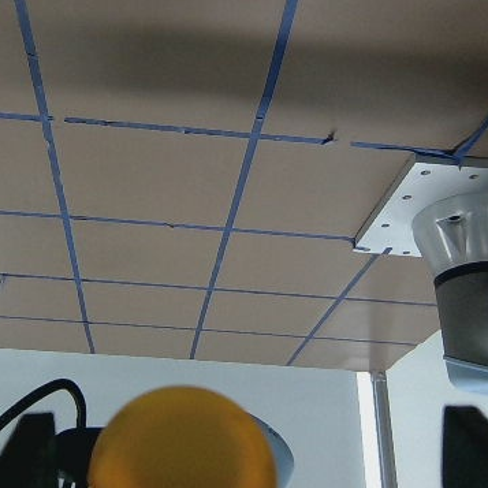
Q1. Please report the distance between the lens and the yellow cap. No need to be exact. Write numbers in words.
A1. six inches

